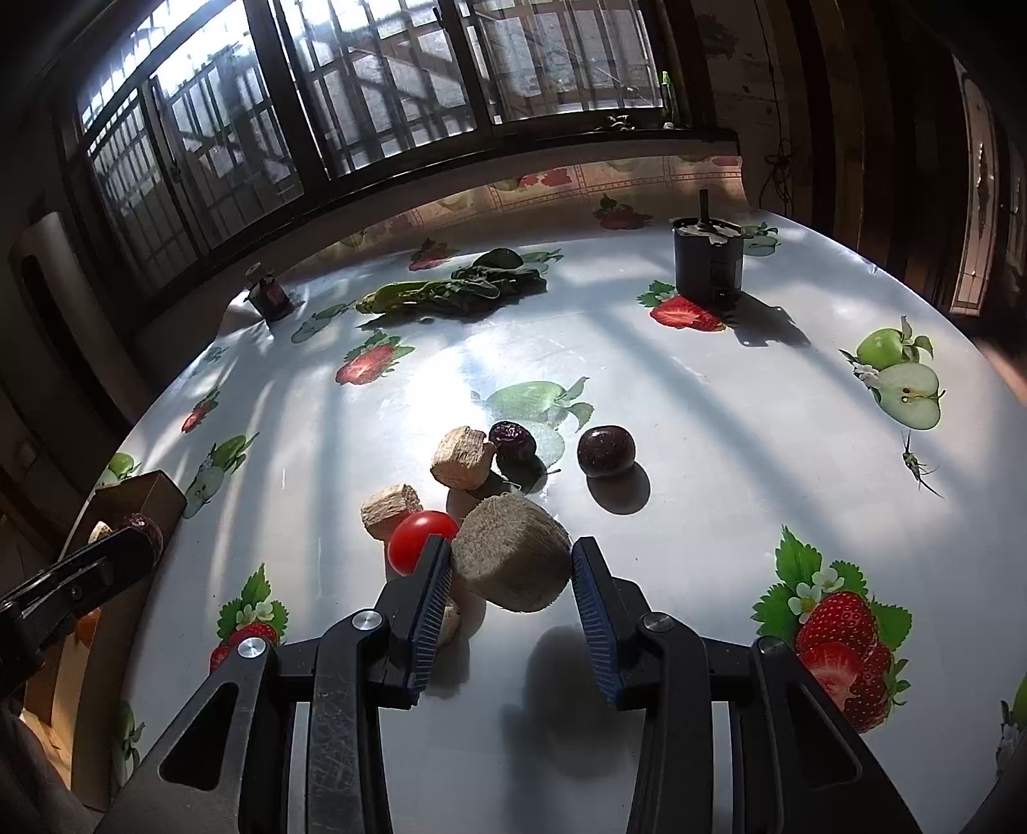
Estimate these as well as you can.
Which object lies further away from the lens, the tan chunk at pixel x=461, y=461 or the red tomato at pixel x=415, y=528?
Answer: the tan chunk
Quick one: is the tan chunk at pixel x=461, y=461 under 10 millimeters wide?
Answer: nope
